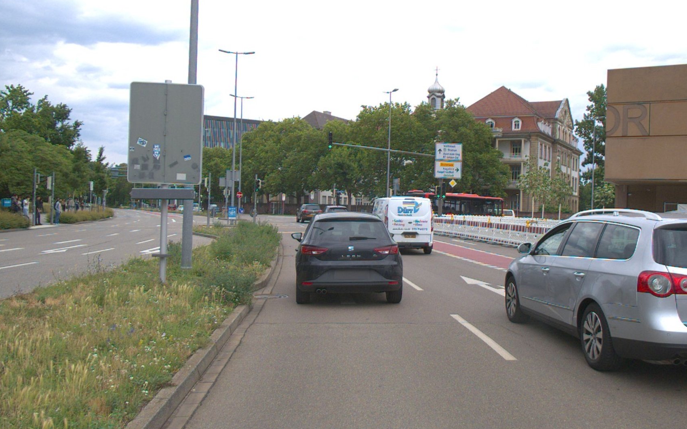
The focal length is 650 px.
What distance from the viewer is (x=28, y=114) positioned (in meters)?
80.2

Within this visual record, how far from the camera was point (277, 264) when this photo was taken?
18.6 meters

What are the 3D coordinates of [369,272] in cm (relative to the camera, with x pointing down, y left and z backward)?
(80, -38, -951)

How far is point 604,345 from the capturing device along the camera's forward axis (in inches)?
241

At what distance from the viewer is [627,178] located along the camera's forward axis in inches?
1112

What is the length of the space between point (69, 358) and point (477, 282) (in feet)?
31.8

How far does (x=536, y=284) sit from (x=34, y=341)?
5.48 m

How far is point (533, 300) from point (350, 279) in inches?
105

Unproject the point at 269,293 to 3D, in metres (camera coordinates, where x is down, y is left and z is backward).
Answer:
(1.36, 1.33, -11.83)

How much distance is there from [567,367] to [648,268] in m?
1.28

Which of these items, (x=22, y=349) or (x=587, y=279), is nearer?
(x=22, y=349)

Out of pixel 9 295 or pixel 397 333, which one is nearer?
pixel 397 333

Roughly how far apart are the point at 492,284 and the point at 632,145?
18144 millimetres

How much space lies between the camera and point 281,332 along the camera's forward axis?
26.3ft

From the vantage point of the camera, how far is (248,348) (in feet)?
23.1

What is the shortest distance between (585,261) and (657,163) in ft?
78.3

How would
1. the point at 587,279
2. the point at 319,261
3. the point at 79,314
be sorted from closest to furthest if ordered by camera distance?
1. the point at 587,279
2. the point at 79,314
3. the point at 319,261

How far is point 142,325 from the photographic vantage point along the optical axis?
731 centimetres

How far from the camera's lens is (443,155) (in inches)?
1806

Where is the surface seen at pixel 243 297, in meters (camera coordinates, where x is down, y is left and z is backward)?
(1.15, 1.44, -9.46)

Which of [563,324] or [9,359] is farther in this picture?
[563,324]

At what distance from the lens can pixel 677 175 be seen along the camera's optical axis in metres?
27.3

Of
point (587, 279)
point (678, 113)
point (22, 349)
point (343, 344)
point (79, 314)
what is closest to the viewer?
point (22, 349)
